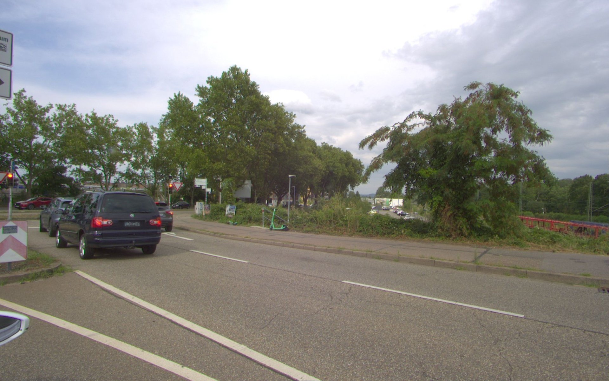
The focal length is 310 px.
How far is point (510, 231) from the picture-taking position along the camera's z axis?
11309 millimetres

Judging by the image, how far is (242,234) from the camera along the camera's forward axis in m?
15.0

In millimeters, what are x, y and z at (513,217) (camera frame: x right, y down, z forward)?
(7477, 720, 11182)

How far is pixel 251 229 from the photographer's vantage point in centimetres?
1700

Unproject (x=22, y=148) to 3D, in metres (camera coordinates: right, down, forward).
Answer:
(-36.11, -5.93, 39.75)

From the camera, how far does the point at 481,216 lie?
12.3 m

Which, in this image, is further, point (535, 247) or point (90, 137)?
point (90, 137)

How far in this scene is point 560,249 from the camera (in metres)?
9.50

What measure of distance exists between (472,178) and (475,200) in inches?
37.1

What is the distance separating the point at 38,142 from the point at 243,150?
25.9 meters

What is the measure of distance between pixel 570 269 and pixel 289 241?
8.38 m

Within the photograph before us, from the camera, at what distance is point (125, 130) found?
183 feet

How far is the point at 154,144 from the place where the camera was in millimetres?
66286

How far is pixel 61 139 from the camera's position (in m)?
42.6

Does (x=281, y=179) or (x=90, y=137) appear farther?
(x=281, y=179)

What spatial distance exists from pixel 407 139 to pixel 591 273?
20.4 feet

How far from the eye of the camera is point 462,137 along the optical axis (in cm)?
872

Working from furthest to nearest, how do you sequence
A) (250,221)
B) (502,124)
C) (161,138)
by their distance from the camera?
1. (161,138)
2. (250,221)
3. (502,124)

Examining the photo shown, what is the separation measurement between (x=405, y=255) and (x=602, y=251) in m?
5.70

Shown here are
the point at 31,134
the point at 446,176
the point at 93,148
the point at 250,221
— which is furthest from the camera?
the point at 93,148

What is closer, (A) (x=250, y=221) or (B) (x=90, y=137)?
(A) (x=250, y=221)

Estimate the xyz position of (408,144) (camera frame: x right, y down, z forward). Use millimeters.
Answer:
(3965, -1901, 11926)

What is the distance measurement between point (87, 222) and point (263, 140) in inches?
1579
